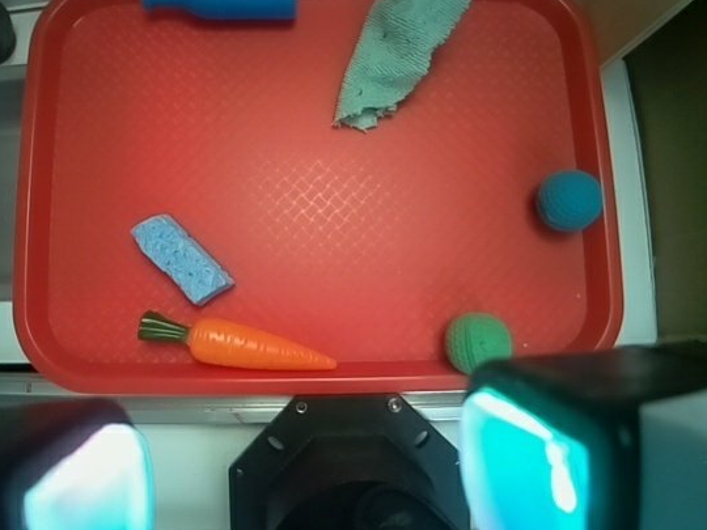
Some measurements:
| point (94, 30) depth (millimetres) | 312 |
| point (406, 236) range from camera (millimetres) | 323 |
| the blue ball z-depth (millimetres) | 307 |
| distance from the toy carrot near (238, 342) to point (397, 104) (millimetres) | 207 |
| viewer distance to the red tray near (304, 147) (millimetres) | 321 |
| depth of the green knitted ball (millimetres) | 285 |
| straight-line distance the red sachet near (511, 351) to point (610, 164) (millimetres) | no red sachet in view |
